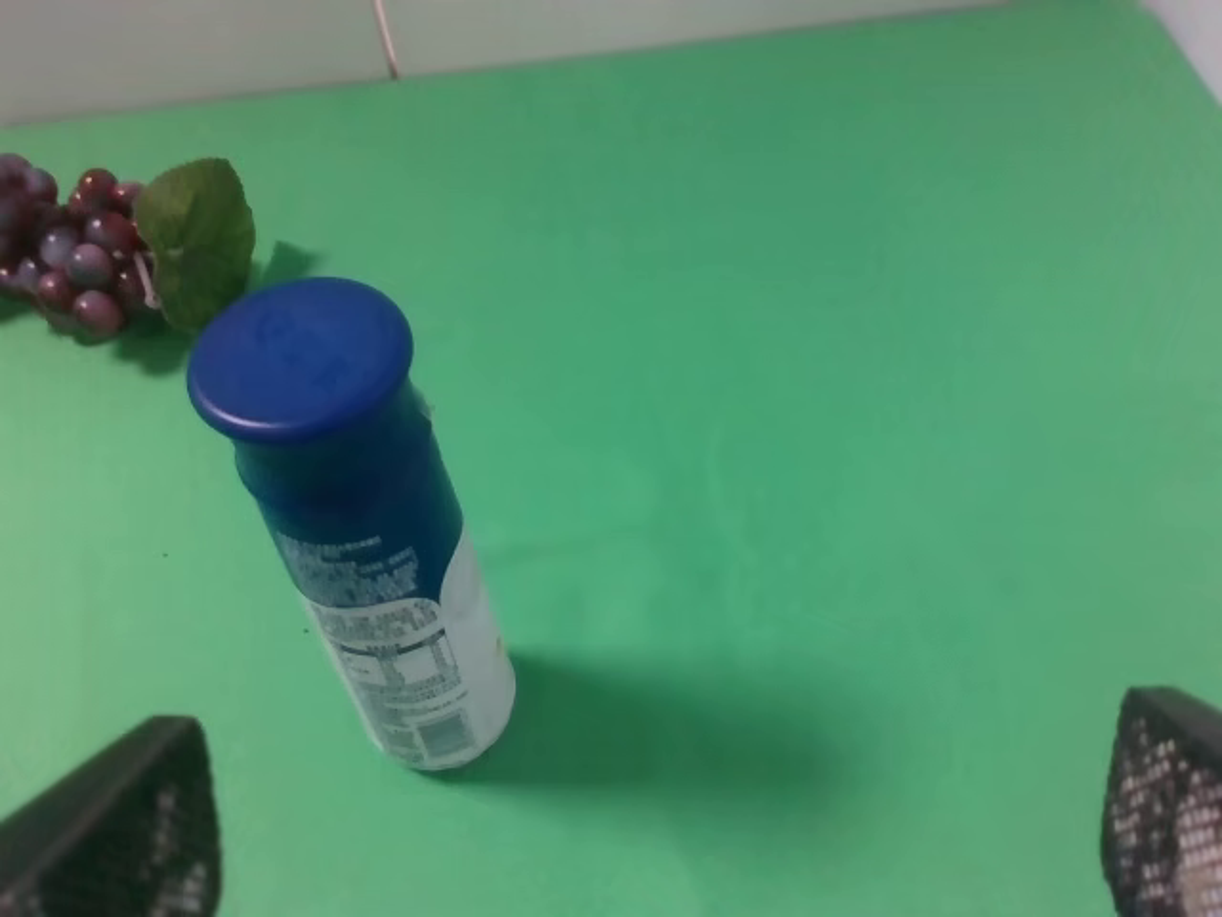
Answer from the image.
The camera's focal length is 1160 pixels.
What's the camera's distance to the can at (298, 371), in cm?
25.9 centimetres
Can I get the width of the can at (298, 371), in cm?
4.7 centimetres
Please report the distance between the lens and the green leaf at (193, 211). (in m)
0.490 metres
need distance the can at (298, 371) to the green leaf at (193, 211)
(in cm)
26.7 centimetres
